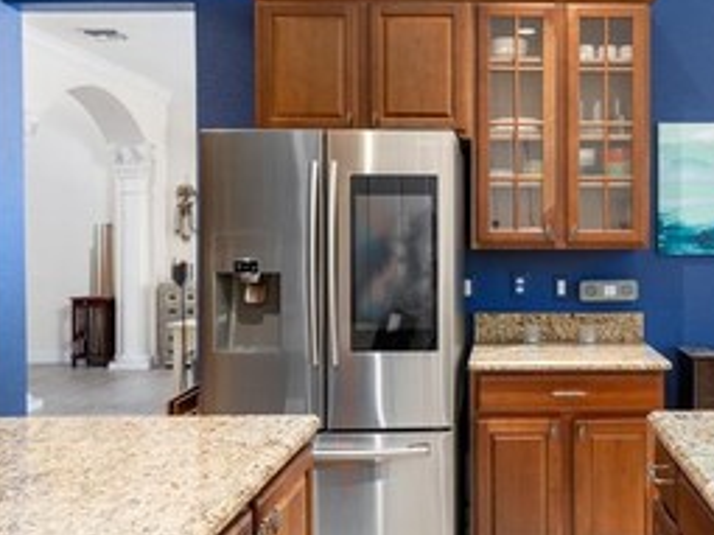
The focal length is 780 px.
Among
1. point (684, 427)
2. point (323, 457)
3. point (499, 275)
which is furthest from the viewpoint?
point (499, 275)

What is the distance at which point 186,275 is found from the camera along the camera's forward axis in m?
8.00

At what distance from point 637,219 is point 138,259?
5993mm

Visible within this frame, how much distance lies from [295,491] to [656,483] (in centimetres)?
93

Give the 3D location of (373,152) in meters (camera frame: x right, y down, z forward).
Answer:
(0.07, -0.44, 2.90)

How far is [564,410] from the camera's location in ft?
10.1

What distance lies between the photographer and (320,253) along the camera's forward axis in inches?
115

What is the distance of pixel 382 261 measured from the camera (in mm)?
2955

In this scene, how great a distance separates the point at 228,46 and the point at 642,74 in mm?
1881

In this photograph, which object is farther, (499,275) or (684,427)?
(499,275)

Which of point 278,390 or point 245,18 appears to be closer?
point 278,390

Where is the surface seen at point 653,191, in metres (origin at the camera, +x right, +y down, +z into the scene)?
(1.39, -0.36, 3.49)

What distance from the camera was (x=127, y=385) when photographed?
7569 mm

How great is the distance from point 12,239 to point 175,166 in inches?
194

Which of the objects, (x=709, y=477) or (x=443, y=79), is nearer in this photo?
(x=709, y=477)

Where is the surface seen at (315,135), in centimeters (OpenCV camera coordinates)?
(-14, -50, 288)

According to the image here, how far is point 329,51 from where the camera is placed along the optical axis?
3.26 metres

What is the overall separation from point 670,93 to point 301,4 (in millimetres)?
1741

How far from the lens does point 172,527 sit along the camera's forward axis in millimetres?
1403

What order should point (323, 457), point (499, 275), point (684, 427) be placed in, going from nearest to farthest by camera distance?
point (684, 427) → point (323, 457) → point (499, 275)

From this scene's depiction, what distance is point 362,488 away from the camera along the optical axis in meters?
3.01

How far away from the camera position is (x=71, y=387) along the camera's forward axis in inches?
293

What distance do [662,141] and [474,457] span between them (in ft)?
5.50
